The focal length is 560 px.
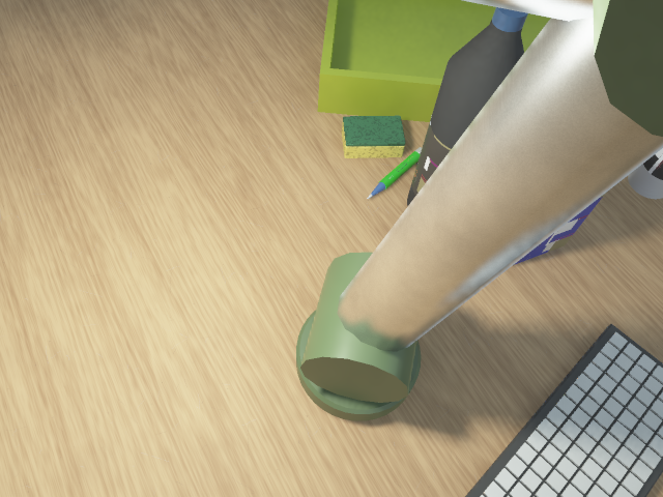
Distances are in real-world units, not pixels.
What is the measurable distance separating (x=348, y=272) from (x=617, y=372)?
0.351m

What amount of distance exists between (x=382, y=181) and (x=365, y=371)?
0.343 meters

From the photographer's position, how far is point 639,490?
58.7 centimetres

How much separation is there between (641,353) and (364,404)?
0.346 meters

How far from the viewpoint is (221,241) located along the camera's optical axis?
73.4cm

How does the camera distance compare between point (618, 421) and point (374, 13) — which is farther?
point (374, 13)

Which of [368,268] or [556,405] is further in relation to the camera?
[556,405]

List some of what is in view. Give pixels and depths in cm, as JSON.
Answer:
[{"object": "keyboard", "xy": [599, 429], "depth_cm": 61.8}, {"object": "sponge", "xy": [372, 137], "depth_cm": 80.6}, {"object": "marker", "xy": [397, 172], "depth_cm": 79.7}]

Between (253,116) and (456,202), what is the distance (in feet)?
1.918

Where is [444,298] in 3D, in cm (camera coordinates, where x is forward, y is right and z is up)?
(40.9, 8.3, -3.7)

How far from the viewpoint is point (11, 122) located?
0.820 metres

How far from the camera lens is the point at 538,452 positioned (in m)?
0.603

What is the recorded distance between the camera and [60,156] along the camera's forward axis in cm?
79.2

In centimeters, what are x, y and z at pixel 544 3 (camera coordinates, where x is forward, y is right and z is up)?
(23.6, 8.9, 10.3)

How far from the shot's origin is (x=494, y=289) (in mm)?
723

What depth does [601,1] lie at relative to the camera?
202 millimetres

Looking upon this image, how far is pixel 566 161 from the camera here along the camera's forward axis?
0.896ft

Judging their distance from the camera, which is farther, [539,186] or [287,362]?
[287,362]
